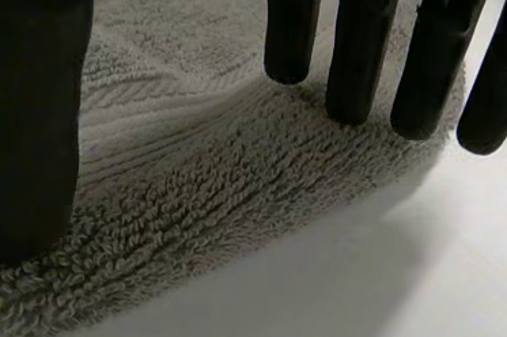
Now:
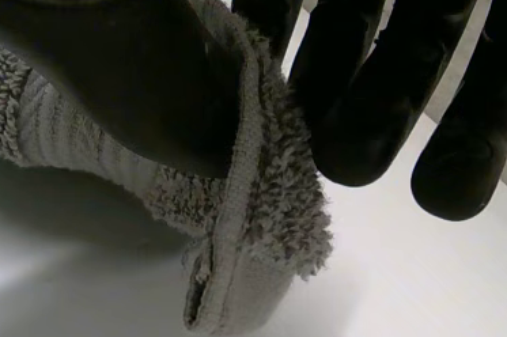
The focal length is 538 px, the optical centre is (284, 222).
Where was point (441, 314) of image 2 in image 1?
out of view
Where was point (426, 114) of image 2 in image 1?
out of view
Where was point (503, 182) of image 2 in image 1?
out of view
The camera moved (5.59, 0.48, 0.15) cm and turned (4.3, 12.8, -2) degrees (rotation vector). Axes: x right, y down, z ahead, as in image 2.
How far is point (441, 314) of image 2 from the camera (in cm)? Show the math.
Same point in image 1: out of view, so can't triangulate
Depth by eye ≈ 30.4 cm
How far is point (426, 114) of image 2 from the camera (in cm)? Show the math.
Same point in image 1: out of view, so can't triangulate
Depth by eye ≈ 68.1 cm
